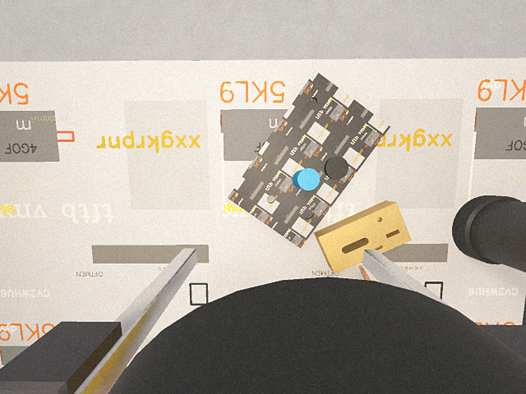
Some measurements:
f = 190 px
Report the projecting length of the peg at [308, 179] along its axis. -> 0.040 m
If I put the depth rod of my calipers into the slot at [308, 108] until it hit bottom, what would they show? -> 0.004 m
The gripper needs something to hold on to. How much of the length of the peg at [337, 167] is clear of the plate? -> 0.006 m
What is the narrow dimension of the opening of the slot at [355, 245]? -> 0.010 m
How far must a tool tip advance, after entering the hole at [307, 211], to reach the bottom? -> 0.003 m
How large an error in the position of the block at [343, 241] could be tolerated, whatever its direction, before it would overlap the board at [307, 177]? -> 0.005 m
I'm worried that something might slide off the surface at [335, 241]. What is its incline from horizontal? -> 0°
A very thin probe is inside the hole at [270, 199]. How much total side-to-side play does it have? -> 0.011 m
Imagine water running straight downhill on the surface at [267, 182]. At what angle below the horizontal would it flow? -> 0°
